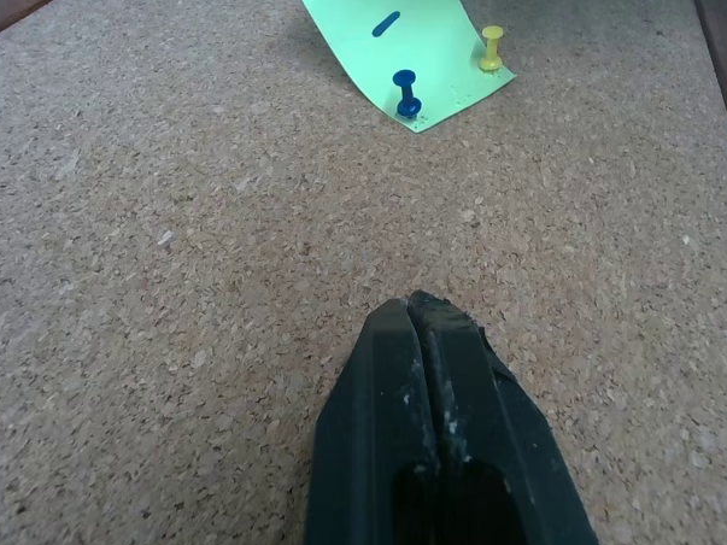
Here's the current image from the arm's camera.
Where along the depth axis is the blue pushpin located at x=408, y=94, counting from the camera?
Approx. 14.3 cm.
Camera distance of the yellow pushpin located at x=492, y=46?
Approx. 16.6 cm.
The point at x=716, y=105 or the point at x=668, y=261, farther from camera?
The point at x=716, y=105.
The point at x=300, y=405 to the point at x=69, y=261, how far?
Approx. 6.8 cm.
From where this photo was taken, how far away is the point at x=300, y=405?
Approx. 9.4 cm.
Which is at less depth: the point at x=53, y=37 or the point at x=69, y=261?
The point at x=69, y=261.
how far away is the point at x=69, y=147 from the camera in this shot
Approx. 13.8 cm.
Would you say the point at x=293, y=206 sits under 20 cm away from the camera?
Yep.
